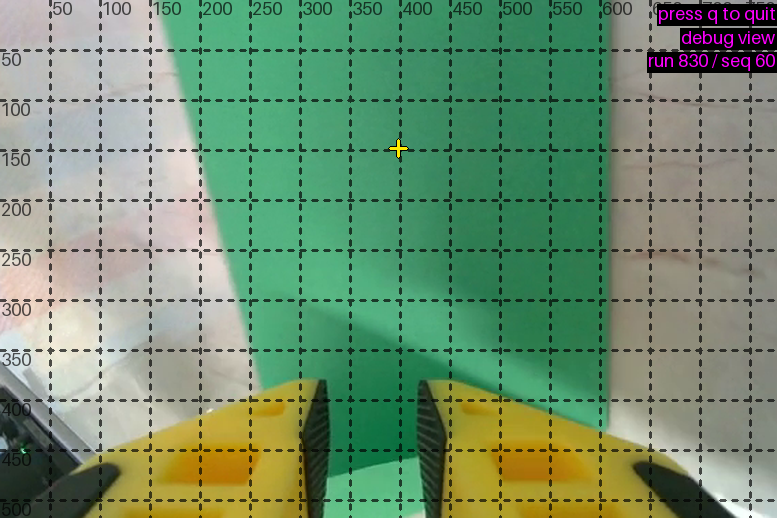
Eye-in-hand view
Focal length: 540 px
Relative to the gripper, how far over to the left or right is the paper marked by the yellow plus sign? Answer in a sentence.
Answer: That's 0.5 cm to the right.
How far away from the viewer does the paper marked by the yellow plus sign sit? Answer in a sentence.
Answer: I'd estimate 10.0 cm.
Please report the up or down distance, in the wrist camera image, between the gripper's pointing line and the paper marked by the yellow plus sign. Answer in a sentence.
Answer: That's 3.8 cm up, gripper frame.
